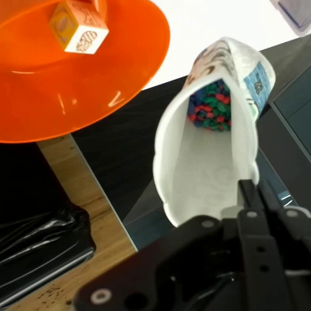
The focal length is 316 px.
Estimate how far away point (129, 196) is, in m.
4.20
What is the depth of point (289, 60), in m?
3.08
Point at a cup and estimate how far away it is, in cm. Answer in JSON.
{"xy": [201, 169], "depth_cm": 20.2}
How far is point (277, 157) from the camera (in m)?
4.30
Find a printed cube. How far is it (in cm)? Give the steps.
Location: (87, 38)
Edge pixels: (51, 27), (107, 27)
Apparent span = 107 - 51 = 56 px
Physical span ~ 4.7 cm
Depth = focal length * physical span / apparent span = 316 * 4.7 / 56 = 26.5 cm
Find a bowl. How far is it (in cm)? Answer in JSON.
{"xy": [36, 113], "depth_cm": 30.8}
